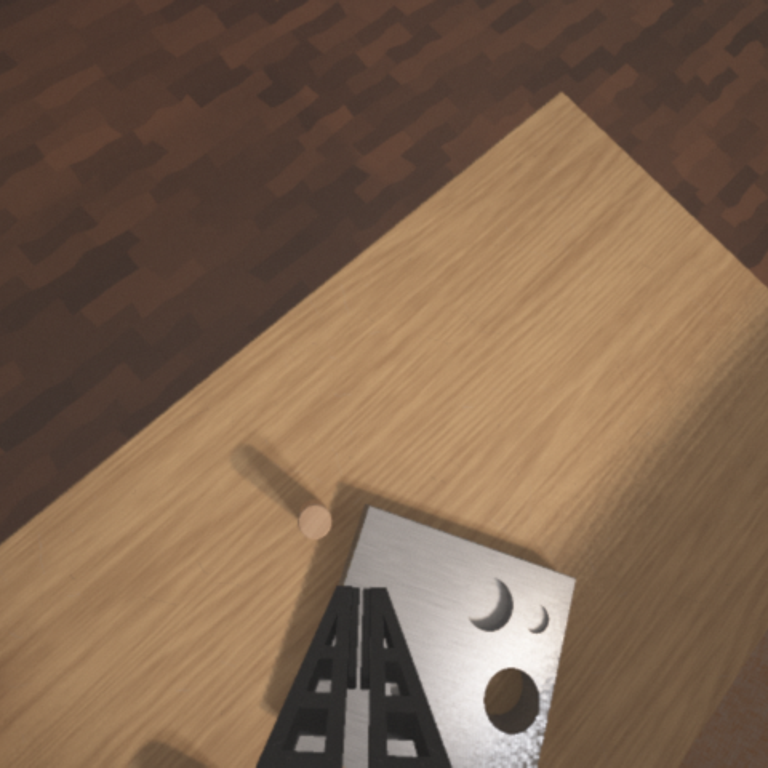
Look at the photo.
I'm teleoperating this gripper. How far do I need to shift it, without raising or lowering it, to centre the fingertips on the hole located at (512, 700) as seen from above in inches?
7.7
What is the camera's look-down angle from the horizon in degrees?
74
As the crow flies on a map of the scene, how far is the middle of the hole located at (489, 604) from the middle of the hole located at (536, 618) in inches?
1.6
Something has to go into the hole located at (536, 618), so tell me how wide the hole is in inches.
0.9
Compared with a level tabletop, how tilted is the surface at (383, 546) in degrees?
0
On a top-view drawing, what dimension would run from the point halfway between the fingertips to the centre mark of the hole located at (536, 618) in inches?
7.3
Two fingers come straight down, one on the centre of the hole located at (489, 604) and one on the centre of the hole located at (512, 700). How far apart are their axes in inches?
2.7
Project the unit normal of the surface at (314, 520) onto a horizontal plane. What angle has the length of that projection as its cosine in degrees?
90
